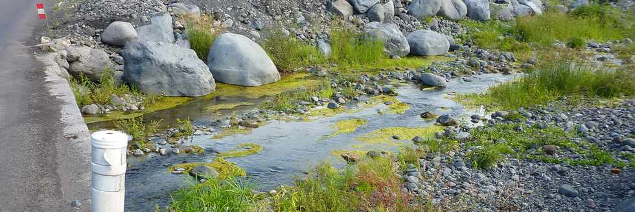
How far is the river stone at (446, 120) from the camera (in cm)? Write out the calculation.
Endpoints: (436, 120), (455, 119)
Real size ≈ 28.6 cm
Size in pixels = sqrt((455 - 436)^2 + (120 - 119)^2) = 19 px
Focal length ≈ 550 px
Depth = focal length * real size / size in pixels = 550 * 28.6 / 19 = 827.9 cm
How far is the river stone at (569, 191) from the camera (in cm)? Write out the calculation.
Endpoints: (559, 186), (578, 195)
Real size ≈ 19.9 cm
Size in pixels = sqrt((578 - 559)^2 + (195 - 186)^2) = 21 px
Depth = focal length * real size / size in pixels = 550 * 19.9 / 21 = 521.2 cm
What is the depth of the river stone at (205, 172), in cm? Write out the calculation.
Endpoints: (189, 171), (218, 173)
Real size ≈ 31.2 cm
Size in pixels = sqrt((218 - 189)^2 + (173 - 171)^2) = 29 px
Depth = focal length * real size / size in pixels = 550 * 31.2 / 29 = 591.7 cm
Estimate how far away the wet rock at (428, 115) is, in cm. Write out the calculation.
Endpoints: (419, 115), (438, 115)
Real size ≈ 28.4 cm
Size in pixels = 438 - 419 = 19 px
Depth = focal length * real size / size in pixels = 550 * 28.4 / 19 = 822.1 cm
